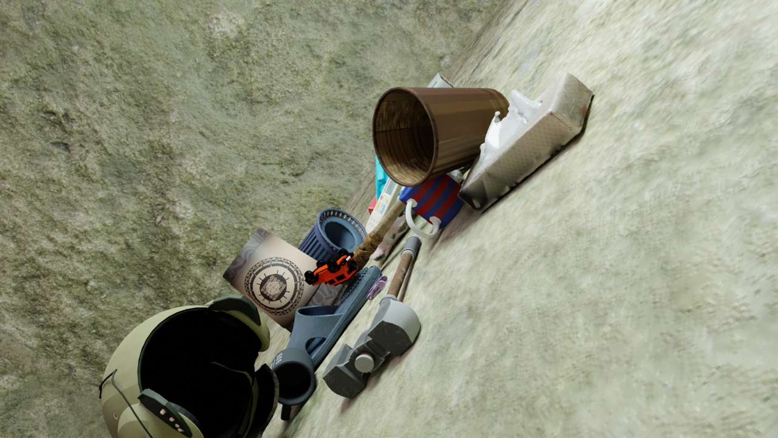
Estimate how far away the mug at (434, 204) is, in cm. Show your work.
Opposite edges: (398, 198), (463, 177)
Real span across the line of sight ≈ 10.2 cm
Apparent span = √((463 - 398)² + (198 - 177)²) = 68 px
Focal length ≈ 560 px
Distance from the camera = focal length × real span / apparent span = 560 × 10.2 / 68 = 84.0 cm
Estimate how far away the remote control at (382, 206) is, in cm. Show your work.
Opposite edges: (393, 181), (368, 233)
Real span across the line of sight ≈ 10.7 cm
Apparent span = √((393 - 368)² + (233 - 181)²) = 58 px
Distance from the camera = focal length × real span / apparent span = 560 × 10.7 / 58 = 103.3 cm
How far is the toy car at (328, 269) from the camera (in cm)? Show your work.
Opposite edges: (307, 283), (354, 259)
Real span across the line of sight ≈ 9.4 cm
Apparent span = √((354 - 307)² + (283 - 259)²) = 53 px
Distance from the camera = focal length × real span / apparent span = 560 × 9.4 / 53 = 99.3 cm
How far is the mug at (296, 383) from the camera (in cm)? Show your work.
Opposite edges: (287, 347), (299, 410)
Real span across the line of sight ≈ 10.1 cm
Apparent span = √((299 - 287)² + (410 - 347)²) = 64 px
Distance from the camera = focal length × real span / apparent span = 560 × 10.1 / 64 = 88.4 cm
